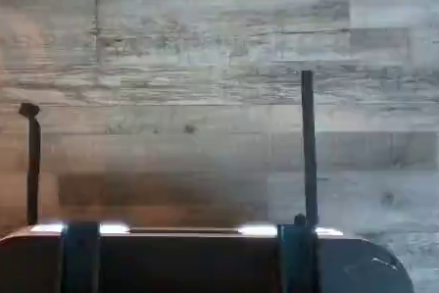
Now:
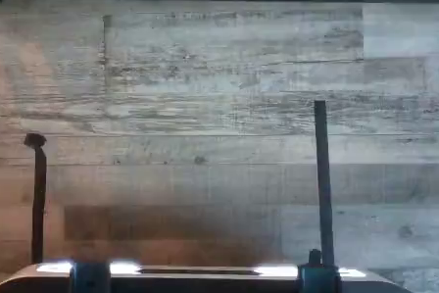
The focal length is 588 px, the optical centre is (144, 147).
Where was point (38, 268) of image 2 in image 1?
[32, 229]
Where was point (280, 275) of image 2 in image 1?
[260, 234]
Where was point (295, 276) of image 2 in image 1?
[274, 235]
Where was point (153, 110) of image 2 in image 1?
[144, 80]
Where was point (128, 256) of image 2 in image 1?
[119, 218]
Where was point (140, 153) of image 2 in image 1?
[132, 122]
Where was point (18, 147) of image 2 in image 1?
[12, 116]
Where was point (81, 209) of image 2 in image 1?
[75, 176]
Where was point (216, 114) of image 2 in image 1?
[205, 84]
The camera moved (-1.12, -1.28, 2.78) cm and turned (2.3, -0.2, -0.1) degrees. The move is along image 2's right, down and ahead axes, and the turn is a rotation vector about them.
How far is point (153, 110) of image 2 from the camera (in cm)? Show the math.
Same point in image 1: (144, 80)
Lens distortion: small
With the camera's turn undone = (144, 80) rotated by (-2.3, 0.2, 0.1) degrees = (146, 104)
Shift in x = 146 - 153 = -7 px, too small to triangulate
Depth: about 96.6 cm
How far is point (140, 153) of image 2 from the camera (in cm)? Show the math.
Same point in image 1: (132, 122)
Lens distortion: small
With the camera's turn undone = (132, 122) rotated by (-2.3, 0.2, 0.1) degrees = (134, 146)
Shift in y = 146 - 153 = -7 px, too small to triangulate
Depth: about 96.4 cm
